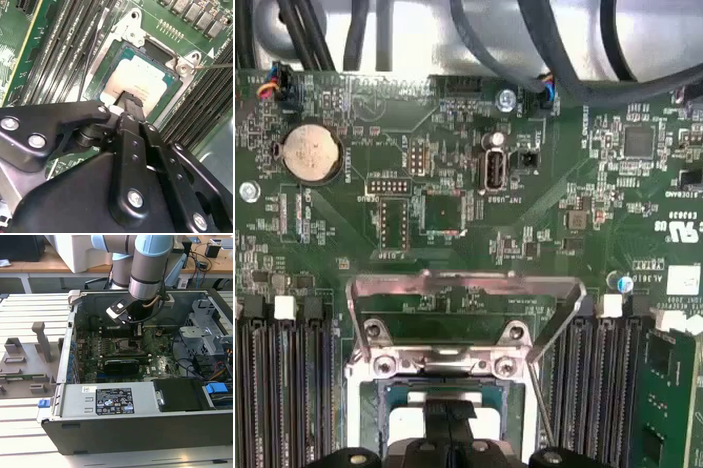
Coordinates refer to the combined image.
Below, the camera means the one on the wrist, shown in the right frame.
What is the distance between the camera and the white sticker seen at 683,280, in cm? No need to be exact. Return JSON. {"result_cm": 17}
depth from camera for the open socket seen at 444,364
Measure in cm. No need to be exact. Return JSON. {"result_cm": 15}
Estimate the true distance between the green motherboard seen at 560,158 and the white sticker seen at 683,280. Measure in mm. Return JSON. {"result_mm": 70}
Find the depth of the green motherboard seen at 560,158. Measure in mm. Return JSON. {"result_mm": 159}
